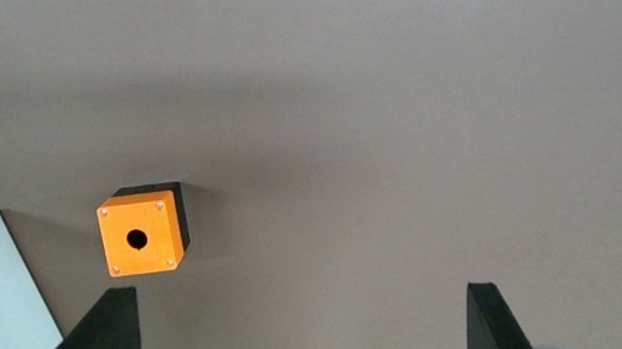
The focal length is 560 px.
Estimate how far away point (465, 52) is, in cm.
62.3
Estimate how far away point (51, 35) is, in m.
0.606
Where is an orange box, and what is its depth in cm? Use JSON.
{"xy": [142, 219], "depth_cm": 58.0}
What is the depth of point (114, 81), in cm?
61.6
